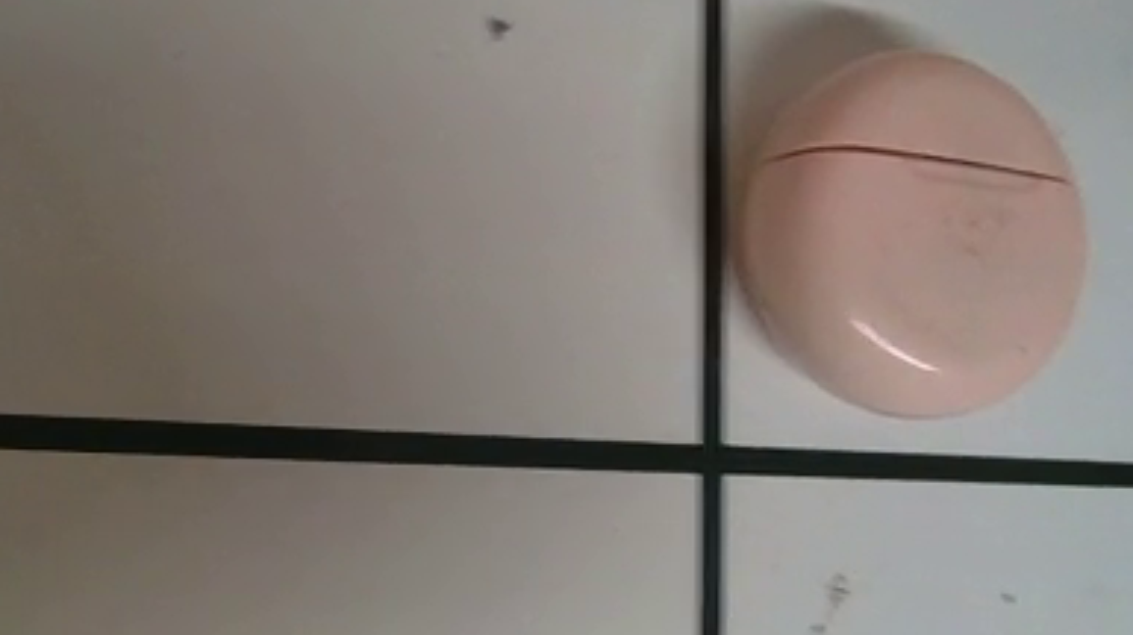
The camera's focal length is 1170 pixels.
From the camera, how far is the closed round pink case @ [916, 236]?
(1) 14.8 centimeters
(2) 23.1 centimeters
1
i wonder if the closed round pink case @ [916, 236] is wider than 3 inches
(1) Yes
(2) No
2
